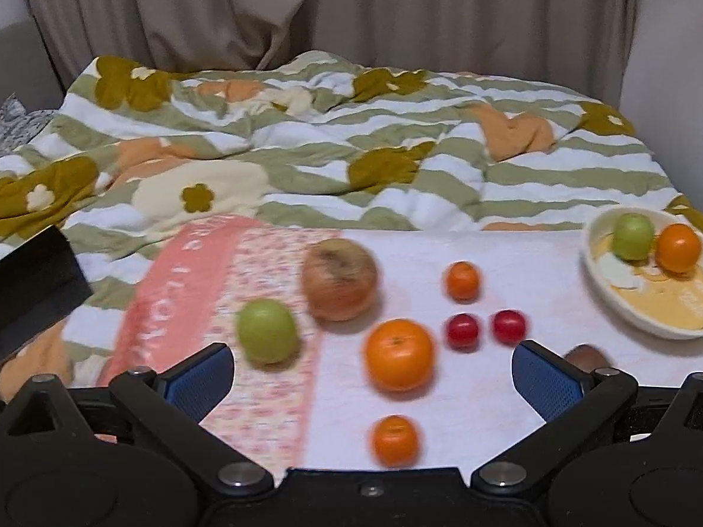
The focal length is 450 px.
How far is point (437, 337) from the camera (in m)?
0.38
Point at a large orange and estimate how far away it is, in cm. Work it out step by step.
Position in the image: (399, 355)
Endpoints: (399, 319), (399, 394)
Size in the image = 394 − 319 = 75 px
Real size ≈ 5.8 cm
Depth = focal length × real size ÷ size in the image = 450 × 5.8 ÷ 75 = 34.8 cm
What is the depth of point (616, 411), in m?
0.08
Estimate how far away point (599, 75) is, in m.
1.38
